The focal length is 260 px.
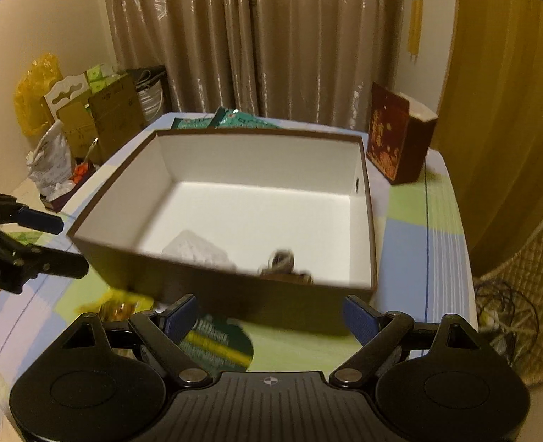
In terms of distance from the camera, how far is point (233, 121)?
58.6 cm

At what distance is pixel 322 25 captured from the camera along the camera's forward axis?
1.065 metres

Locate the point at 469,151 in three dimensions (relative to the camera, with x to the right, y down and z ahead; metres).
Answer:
(0.508, -0.186, 0.523)

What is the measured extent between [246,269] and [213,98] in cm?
148.7

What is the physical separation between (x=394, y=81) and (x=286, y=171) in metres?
1.131

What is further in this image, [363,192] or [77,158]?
[77,158]

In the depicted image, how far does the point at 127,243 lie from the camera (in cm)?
37.2

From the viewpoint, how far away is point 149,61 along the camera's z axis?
1509 millimetres

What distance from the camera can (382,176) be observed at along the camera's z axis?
0.489 m

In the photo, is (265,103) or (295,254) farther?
(265,103)

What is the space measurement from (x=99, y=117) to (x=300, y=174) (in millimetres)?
1113

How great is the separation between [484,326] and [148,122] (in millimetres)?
1855

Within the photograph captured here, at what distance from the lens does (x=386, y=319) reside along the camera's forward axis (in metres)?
0.092

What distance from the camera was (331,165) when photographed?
0.407m

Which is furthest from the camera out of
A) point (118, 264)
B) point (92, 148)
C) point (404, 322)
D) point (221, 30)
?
point (221, 30)

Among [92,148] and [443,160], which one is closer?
[443,160]

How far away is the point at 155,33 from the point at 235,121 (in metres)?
1.443

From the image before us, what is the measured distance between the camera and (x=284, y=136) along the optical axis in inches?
15.24

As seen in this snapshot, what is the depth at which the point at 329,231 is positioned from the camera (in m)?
0.396

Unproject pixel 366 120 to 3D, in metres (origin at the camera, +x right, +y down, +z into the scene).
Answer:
(0.540, -0.574, 1.363)

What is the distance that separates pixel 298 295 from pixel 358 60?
134.1cm

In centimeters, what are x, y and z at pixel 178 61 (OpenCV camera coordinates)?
(-59.8, -104.1, 141.5)

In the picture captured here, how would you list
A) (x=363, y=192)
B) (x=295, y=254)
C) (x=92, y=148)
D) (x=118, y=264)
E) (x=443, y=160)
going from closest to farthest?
(x=118, y=264)
(x=363, y=192)
(x=295, y=254)
(x=443, y=160)
(x=92, y=148)
